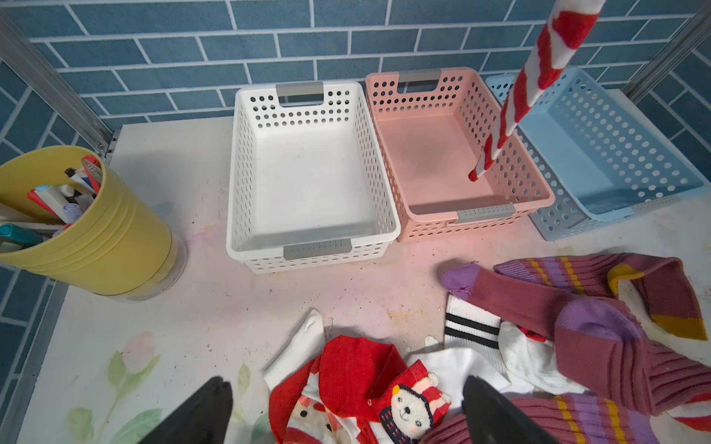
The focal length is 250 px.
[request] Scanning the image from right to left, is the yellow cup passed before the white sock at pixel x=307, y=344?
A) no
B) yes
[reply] A
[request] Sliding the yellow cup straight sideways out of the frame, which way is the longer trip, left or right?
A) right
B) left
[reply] A
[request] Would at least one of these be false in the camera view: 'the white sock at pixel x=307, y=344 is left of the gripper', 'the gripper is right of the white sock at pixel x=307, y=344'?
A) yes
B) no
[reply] B
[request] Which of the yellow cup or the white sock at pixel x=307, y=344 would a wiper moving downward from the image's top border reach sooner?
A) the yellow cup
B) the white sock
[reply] A
